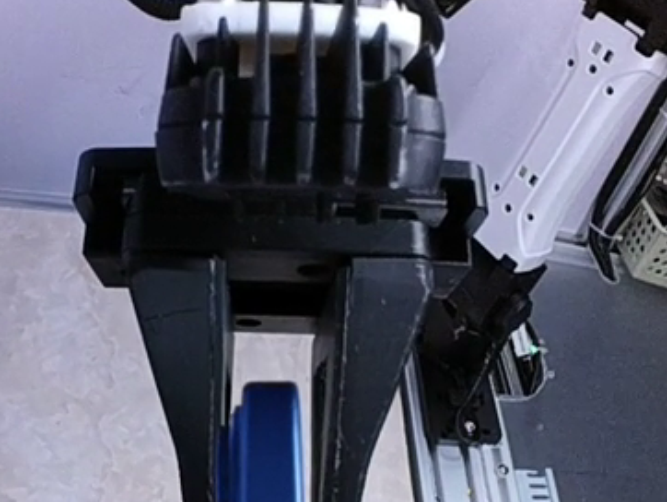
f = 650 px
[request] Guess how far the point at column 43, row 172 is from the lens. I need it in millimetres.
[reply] Roughly 684 millimetres from the viewpoint.
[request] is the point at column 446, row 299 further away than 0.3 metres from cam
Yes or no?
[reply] Yes.
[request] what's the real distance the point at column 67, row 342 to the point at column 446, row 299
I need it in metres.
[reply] Close to 0.322 metres.
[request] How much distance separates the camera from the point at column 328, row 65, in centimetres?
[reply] Maybe 7.1 centimetres.
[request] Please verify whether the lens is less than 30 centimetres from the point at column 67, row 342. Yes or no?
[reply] No.
